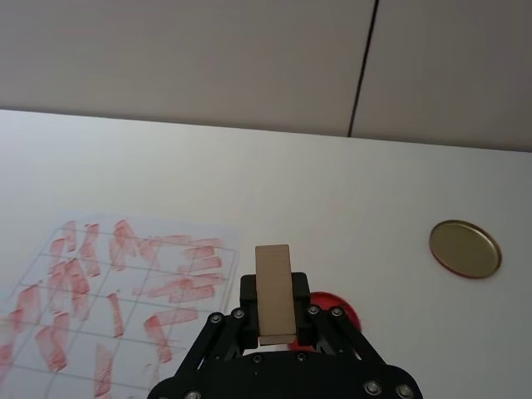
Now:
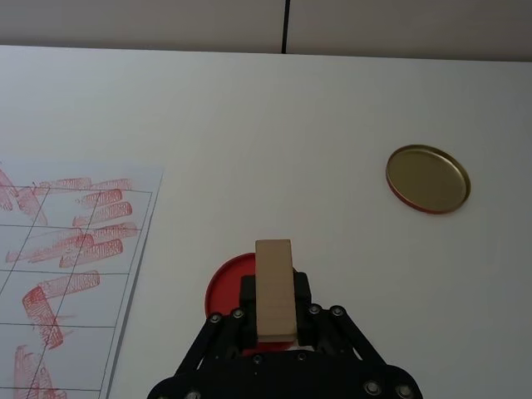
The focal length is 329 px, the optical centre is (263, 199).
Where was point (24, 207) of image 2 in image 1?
[144, 255]
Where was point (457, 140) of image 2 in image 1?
[491, 216]
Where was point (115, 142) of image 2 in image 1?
[209, 208]
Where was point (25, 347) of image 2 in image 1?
[146, 359]
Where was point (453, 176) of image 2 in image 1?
[487, 248]
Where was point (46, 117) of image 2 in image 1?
[160, 187]
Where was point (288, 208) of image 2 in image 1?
[343, 268]
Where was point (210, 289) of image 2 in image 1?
hidden
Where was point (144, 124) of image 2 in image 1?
[230, 195]
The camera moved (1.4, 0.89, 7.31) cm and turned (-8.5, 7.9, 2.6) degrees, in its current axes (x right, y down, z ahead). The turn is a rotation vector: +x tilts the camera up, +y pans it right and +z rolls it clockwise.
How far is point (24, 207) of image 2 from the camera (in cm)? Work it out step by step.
In image 1: (144, 255)
Lens distortion: small
Corrected for the turn = (144, 255) rotated by (8.5, -7.9, -2.6) degrees = (94, 214)
Shift in x = 94 - 24 = 70 px
Pixels from centre = 94 - 263 = -169 px
Depth = (focal length * move right - pixels from centre * move ahead) / shift = (329 * 1.4 - (-169) * 7.31) / 70 = (460.6 - (-1235.39)) / 70 = 1695.99 / 70 = 24.2 cm
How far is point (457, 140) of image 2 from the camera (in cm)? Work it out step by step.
In image 1: (491, 216)
Lens distortion: small
Corrected for the turn = (491, 216) rotated by (8.5, -7.9, -2.6) degrees = (430, 159)
Shift in x = 430 - 457 = -27 px
Pixels from centre = 430 - 263 = 167 px
Depth = (focal length * move right - pixels from centre * move ahead) / shift = (329 * 1.4 - 167 * 7.31) / (-27) = (460.6 - 1220.77) / (-27) = -760.17 / (-27) = 28.2 cm
